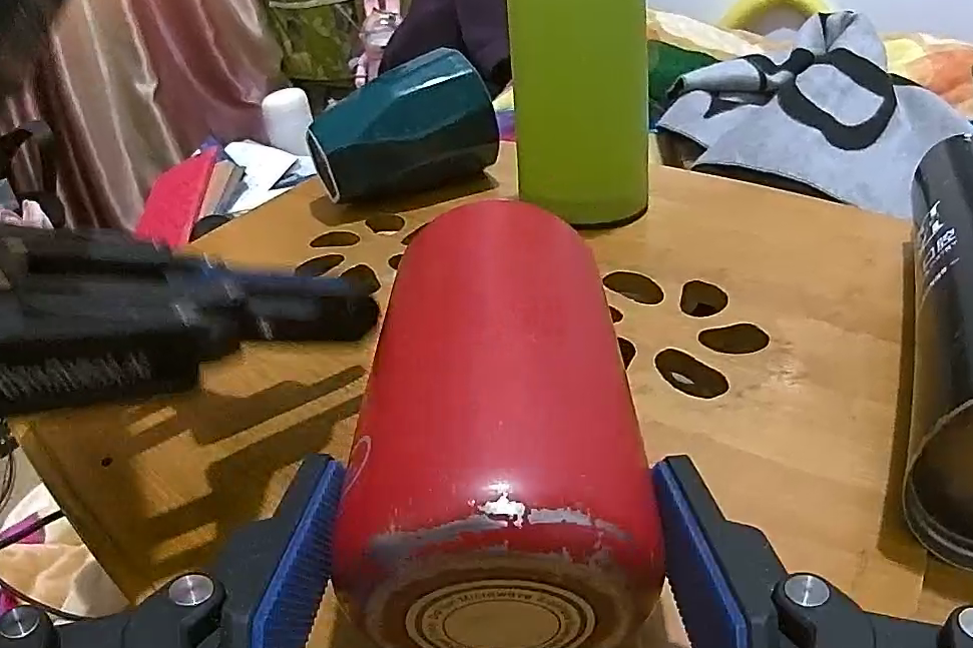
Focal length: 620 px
Input: Which is nearer the left edge of the frame, the dark teal cup at 406,133 or the green bottle at 576,33?
Output: the dark teal cup
Input: Reading the scene right to left like a line of text, which comes first, the green bottle at 576,33 or the dark teal cup at 406,133?
Output: the green bottle
Input: If a printer prints this photo starting from its top edge, which of the dark teal cup at 406,133 or the green bottle at 576,33 gets printed first?
Output: the green bottle
